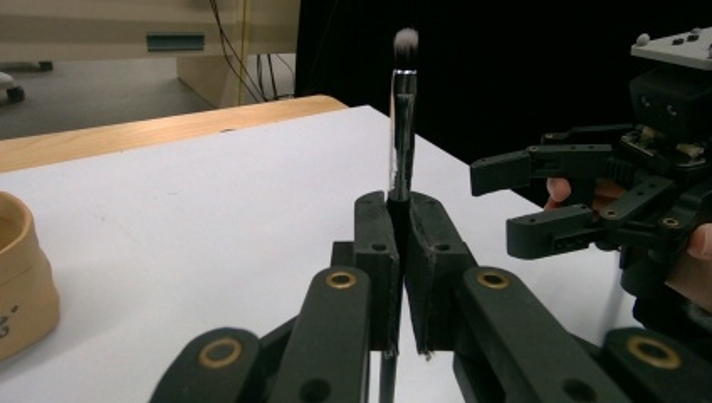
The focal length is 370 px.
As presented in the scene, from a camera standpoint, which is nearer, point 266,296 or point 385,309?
point 385,309

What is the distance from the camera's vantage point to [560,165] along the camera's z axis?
0.778ft

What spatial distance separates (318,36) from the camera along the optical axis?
4.644ft

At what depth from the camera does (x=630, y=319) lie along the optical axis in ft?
1.176

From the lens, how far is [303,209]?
0.381 meters

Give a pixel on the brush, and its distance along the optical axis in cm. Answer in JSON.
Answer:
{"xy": [402, 126], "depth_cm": 9.1}

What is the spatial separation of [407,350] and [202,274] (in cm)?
17.0

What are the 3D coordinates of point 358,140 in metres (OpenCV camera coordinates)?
(0.003, -0.091, 0.537)

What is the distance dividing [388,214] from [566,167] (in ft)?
0.612

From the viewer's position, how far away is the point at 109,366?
21.8 cm

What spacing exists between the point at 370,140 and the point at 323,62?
1041mm

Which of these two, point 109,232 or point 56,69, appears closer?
point 109,232

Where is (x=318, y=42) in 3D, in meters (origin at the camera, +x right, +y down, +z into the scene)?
(-0.152, -0.627, 1.433)

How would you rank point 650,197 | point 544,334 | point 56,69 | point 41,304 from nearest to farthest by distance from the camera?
point 544,334 → point 650,197 → point 41,304 → point 56,69

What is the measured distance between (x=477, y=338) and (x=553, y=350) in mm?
14

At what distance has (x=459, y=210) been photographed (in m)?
0.449

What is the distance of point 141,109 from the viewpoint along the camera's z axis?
1.644 metres

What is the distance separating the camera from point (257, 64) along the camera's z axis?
5.752 ft
